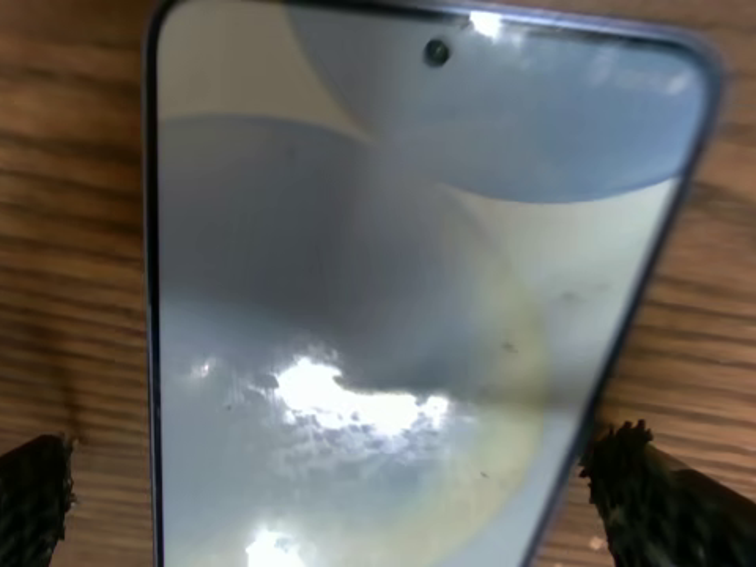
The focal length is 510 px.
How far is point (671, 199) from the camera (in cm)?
7.8
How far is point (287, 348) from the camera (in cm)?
9.0
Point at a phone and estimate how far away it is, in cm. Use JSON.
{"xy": [419, 159], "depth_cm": 7.6}
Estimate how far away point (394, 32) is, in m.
0.069
